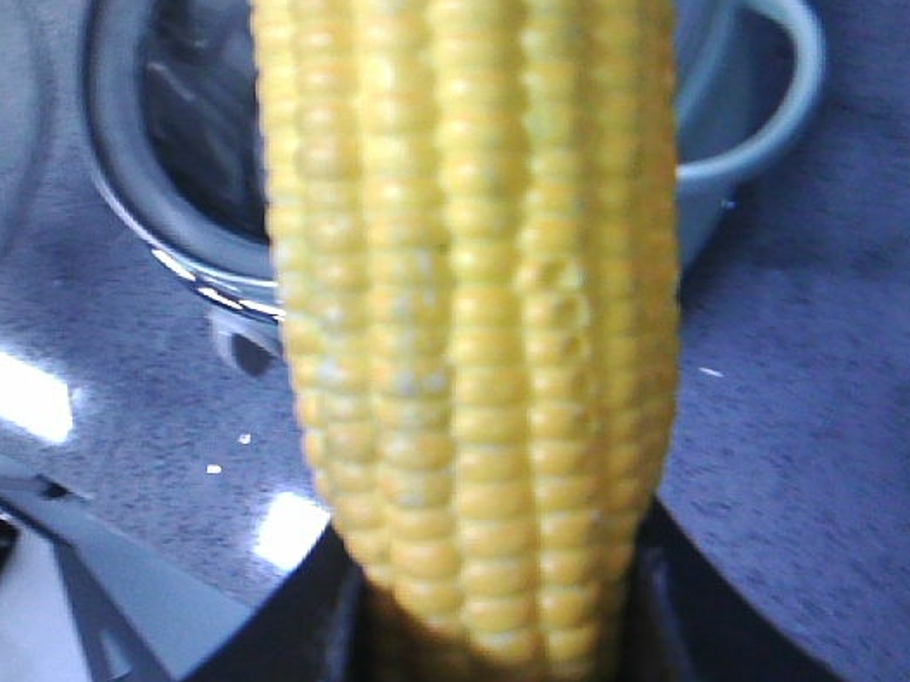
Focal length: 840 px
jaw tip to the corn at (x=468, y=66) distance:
7.0cm
